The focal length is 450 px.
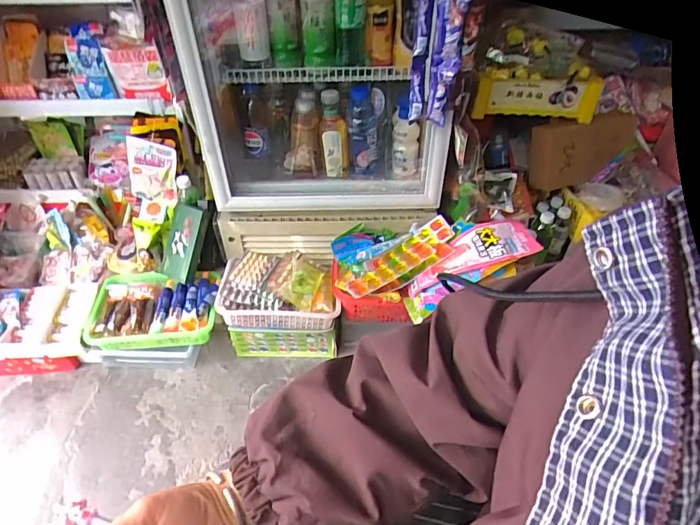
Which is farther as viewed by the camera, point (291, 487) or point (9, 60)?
point (9, 60)

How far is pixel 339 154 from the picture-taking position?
1.049 meters

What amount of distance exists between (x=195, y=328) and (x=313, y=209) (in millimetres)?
369

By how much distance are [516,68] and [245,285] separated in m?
0.787

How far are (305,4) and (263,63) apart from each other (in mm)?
141

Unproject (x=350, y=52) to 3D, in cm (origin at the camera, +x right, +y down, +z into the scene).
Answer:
(0.1, -41.5, 89.8)

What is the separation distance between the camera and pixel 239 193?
3.339ft

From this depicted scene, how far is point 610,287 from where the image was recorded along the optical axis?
0.673ft

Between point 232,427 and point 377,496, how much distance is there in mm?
685

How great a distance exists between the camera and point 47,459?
0.905 meters

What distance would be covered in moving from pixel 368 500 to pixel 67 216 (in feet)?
3.819

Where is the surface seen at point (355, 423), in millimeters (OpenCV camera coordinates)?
(5, 125, 353)

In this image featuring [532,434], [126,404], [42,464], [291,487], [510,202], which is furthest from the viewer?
[510,202]

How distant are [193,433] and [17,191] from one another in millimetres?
779

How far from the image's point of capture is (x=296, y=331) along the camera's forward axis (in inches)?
39.87

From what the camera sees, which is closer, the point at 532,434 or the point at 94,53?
the point at 532,434

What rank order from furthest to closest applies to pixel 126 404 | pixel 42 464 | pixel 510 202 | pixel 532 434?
1. pixel 510 202
2. pixel 126 404
3. pixel 42 464
4. pixel 532 434

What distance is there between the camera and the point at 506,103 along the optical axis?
1.048 m

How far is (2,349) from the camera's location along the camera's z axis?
3.173 feet

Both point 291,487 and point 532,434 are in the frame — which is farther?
point 291,487

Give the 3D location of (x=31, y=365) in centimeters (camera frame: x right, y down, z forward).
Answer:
(-71.7, 23.3, 102.3)

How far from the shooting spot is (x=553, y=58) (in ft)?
3.493

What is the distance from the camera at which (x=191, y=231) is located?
102.2cm
